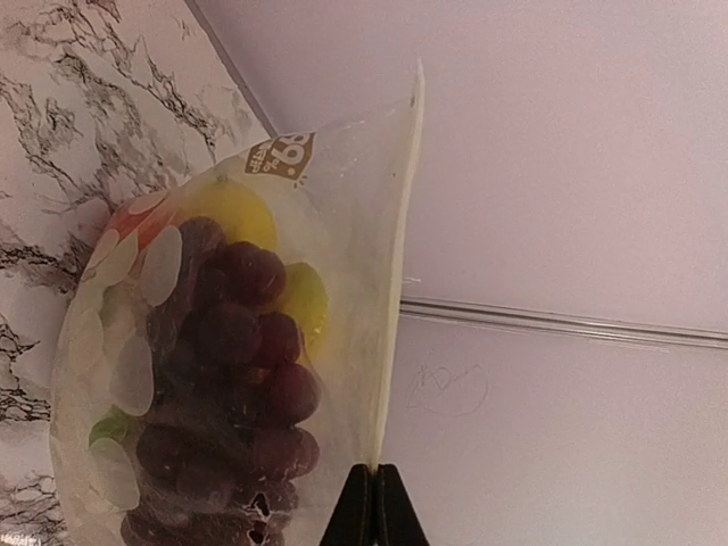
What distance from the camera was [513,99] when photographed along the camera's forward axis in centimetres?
30.7

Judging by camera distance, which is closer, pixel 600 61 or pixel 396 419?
pixel 600 61

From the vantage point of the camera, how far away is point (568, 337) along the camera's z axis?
70.1 centimetres

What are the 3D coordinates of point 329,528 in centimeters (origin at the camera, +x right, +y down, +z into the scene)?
(-0.8, 4.8, 6.4)

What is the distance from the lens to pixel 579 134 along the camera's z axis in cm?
31.8

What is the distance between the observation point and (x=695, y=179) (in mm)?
306

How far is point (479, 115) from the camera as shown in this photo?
335 mm

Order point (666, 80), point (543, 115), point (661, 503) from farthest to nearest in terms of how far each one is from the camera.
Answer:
1. point (661, 503)
2. point (543, 115)
3. point (666, 80)

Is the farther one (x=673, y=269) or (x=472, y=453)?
(x=472, y=453)

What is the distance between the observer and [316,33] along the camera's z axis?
0.935 ft

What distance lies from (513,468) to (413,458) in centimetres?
19.1

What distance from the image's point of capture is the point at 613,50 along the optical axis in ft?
0.745

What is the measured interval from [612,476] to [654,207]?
0.503m

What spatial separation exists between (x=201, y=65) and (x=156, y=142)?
86 mm

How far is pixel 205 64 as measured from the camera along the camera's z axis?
0.277 metres

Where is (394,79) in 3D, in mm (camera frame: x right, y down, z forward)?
(21, -185, 319)

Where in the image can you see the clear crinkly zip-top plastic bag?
(364, 262)

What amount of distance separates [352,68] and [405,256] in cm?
36.1

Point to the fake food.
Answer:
[228, 353]
